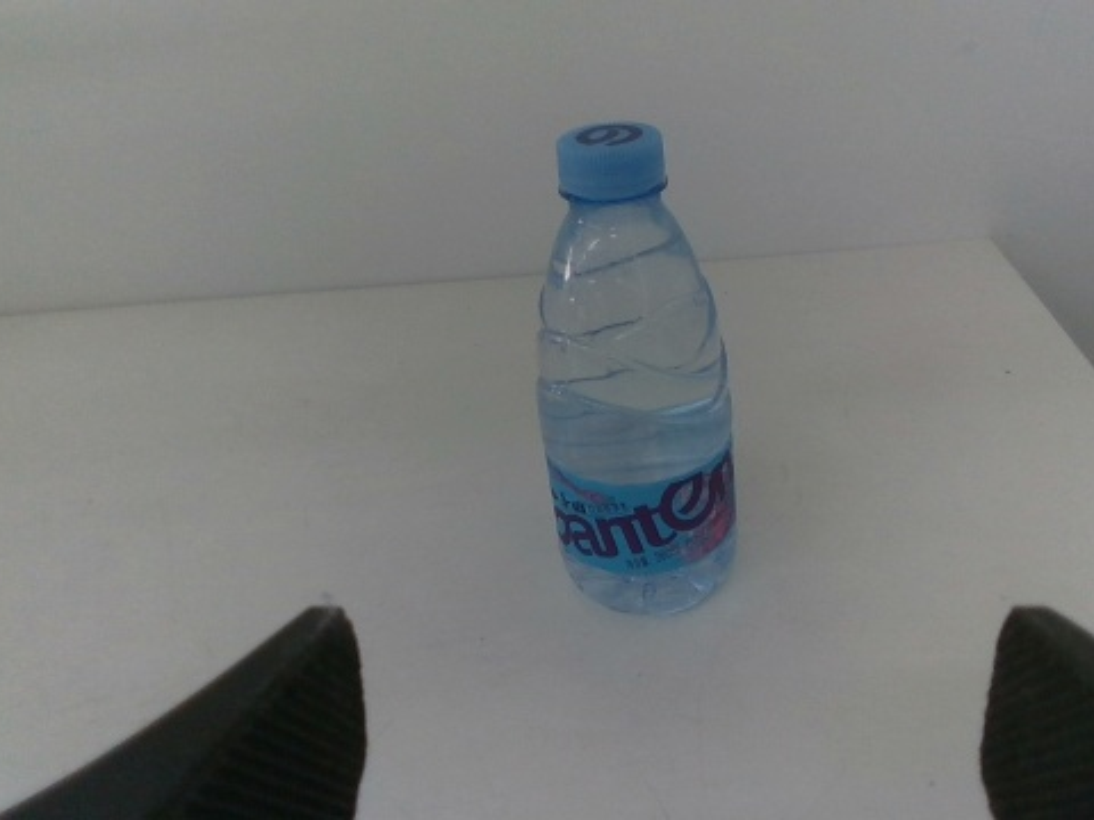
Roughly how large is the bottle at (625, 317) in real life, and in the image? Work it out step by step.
Physical size ≈ 16.5 cm
Opposite edges: (606, 123), (655, 613)
Size in pixels = √((655 - 606)² + (613 - 123)²) = 492 px
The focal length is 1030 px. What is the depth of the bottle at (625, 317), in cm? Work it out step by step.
Distance from the camera = focal length × physical size / size in pixels = 1030 × 16.5 / 492 = 34.5 cm
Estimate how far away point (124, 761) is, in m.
0.082
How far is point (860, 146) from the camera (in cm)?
60.9
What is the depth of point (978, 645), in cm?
34.2
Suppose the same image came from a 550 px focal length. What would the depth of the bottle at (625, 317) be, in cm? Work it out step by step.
Distance from the camera = focal length × physical size / size in pixels = 550 × 16.5 / 492 = 18.4 cm
